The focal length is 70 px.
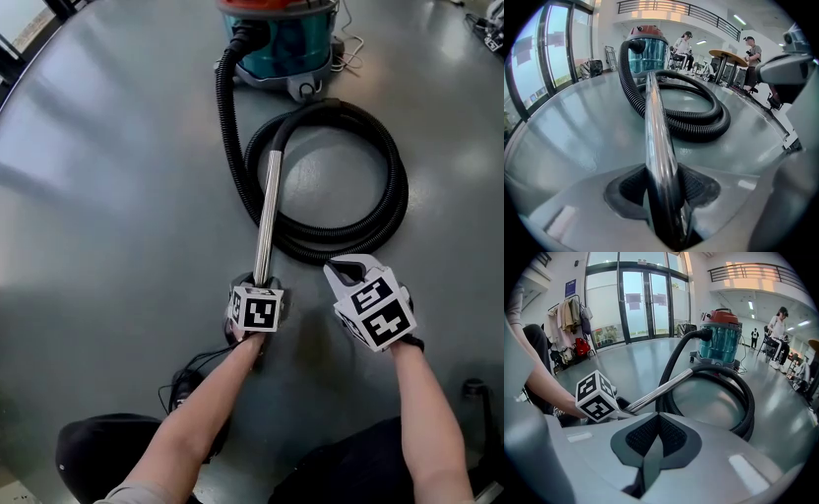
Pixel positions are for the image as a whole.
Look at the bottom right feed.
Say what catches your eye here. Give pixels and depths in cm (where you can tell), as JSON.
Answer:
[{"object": "wand", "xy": [664, 390], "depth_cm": 28.1}, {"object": "vacuum cleaner", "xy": [718, 338], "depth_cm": 37.5}, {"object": "hose", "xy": [746, 400]}]

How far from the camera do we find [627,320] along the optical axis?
1710 mm

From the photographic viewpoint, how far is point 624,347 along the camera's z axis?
1.585 metres

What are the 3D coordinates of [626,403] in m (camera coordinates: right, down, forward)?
(-0.125, 0.092, 0.250)

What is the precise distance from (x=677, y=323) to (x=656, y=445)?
3.330 m

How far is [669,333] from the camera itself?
8.322 ft

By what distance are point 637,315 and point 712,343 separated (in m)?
2.357

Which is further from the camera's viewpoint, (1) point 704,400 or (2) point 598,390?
(1) point 704,400

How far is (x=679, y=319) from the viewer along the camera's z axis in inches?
95.58

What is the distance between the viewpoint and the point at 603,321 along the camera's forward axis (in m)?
1.400

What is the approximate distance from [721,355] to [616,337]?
2.448 m

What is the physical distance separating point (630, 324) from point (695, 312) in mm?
2535

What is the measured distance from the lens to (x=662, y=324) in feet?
7.418

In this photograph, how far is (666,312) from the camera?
6.882 feet

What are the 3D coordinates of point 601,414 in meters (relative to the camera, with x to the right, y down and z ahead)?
(-0.126, 0.078, 0.124)

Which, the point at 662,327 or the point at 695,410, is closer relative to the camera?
the point at 695,410

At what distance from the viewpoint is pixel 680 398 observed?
353mm

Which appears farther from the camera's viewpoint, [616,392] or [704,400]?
[704,400]
